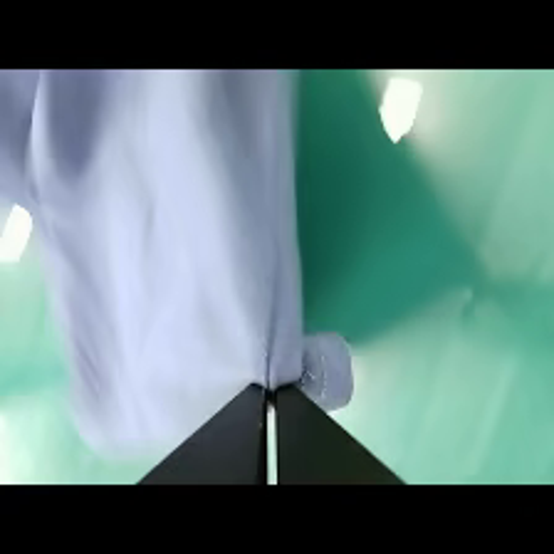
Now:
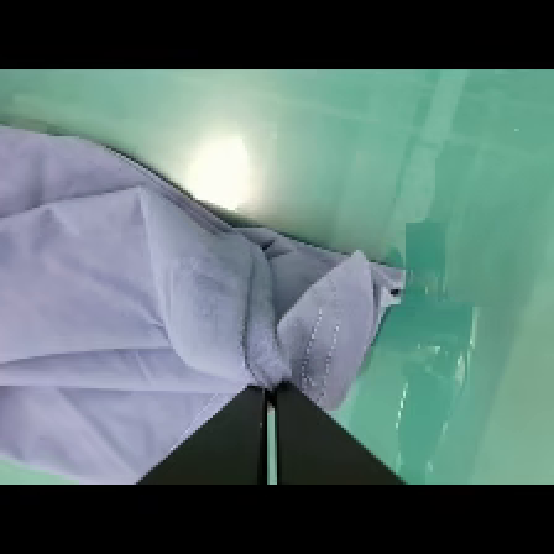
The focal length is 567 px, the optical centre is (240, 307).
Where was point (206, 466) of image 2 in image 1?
on the gripper
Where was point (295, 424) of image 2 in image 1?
on the gripper
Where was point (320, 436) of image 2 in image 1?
on the gripper
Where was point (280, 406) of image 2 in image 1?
on the gripper
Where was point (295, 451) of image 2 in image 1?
on the gripper
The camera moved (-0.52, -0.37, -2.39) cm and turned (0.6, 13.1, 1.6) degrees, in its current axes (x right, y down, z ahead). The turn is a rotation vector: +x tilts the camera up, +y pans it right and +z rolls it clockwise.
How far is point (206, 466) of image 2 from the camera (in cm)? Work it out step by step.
Same point in image 1: it moves with the camera, so can't triangulate
Depth by eye ≈ 11.0 cm
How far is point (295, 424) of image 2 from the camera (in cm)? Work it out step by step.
Same point in image 1: it moves with the camera, so can't triangulate
Depth by eye ≈ 13.4 cm
